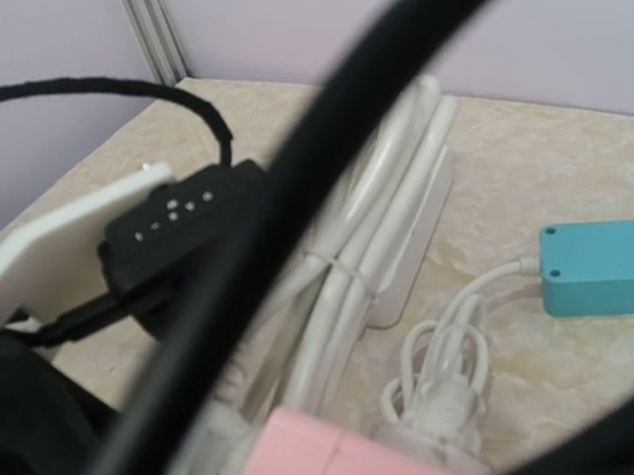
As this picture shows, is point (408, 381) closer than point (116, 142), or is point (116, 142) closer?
point (408, 381)

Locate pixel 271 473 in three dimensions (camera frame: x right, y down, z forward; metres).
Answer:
(-0.009, 0.047, 0.123)

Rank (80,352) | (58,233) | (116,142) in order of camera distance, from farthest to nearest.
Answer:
1. (116,142)
2. (80,352)
3. (58,233)

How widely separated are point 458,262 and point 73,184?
0.425m

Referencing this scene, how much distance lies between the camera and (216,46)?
0.733 meters

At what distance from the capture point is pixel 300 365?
18.4 centimetres

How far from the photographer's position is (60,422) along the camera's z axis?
110 millimetres

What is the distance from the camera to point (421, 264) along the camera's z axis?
419mm

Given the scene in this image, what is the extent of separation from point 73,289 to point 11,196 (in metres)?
0.556

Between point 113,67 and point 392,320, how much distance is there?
0.526m

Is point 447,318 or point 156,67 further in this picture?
point 156,67

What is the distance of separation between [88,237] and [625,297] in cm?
29.1

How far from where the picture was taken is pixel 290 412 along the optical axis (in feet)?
0.428

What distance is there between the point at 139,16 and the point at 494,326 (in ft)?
1.932

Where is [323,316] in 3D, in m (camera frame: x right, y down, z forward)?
(0.002, 0.024, 0.189)

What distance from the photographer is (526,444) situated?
0.301 metres

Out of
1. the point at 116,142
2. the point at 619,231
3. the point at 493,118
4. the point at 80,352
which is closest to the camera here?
the point at 619,231

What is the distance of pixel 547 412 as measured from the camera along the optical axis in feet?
1.024

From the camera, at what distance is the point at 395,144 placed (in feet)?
0.644

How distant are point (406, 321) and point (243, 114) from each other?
0.350 metres

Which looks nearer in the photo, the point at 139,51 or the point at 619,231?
the point at 619,231

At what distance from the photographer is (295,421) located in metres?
0.129

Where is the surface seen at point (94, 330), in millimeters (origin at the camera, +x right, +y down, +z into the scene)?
(-64, 26, 175)
